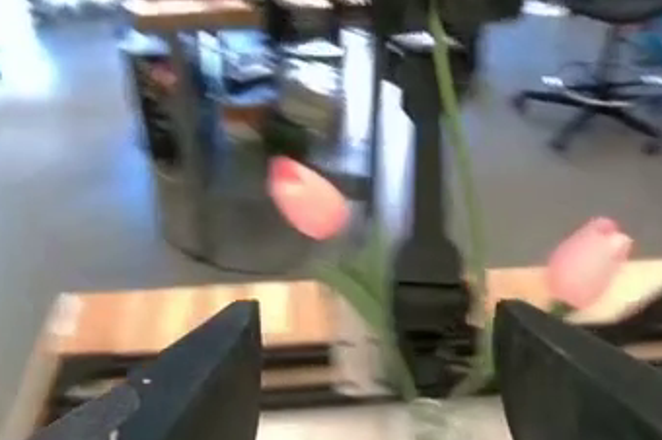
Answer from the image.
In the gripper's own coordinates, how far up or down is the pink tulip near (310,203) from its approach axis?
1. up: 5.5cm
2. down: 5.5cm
2
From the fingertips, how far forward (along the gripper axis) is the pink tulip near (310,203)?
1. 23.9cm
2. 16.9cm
1
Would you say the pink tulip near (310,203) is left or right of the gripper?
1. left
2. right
1
